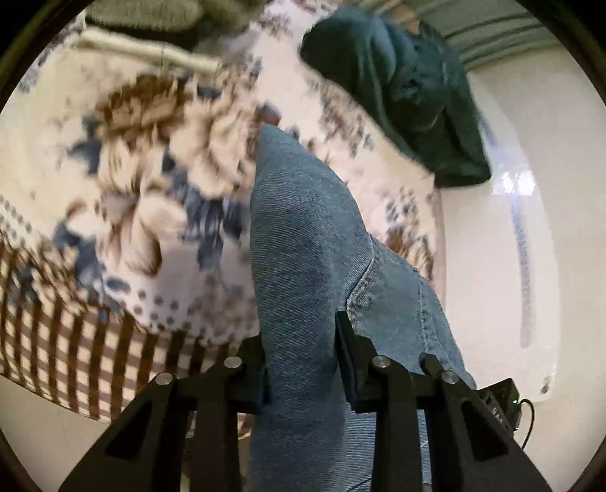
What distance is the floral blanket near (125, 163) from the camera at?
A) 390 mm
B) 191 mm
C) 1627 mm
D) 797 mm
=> B
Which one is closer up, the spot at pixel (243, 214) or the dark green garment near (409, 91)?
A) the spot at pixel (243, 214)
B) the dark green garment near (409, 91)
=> A
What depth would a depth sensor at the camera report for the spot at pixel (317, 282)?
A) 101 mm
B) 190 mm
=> A
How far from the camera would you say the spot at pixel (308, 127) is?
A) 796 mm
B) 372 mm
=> B
